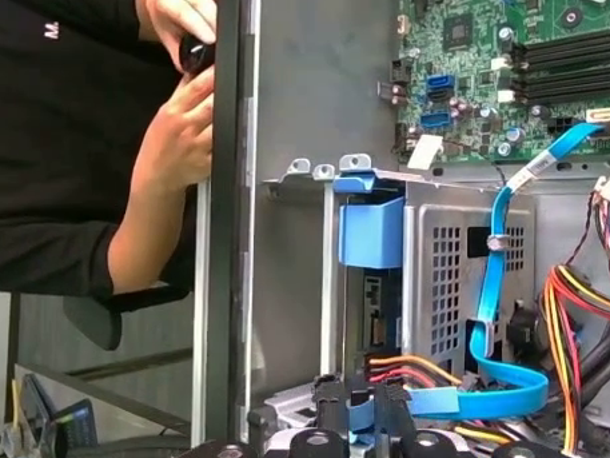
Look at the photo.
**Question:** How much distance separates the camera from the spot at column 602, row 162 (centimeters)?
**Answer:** 29.2

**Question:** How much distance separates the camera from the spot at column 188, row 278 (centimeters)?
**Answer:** 107.7

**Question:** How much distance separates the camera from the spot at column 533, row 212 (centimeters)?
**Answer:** 31.8

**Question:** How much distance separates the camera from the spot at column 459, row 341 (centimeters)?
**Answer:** 25.6

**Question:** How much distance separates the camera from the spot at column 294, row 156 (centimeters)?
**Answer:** 31.4

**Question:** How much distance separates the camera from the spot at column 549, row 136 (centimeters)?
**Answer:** 30.4

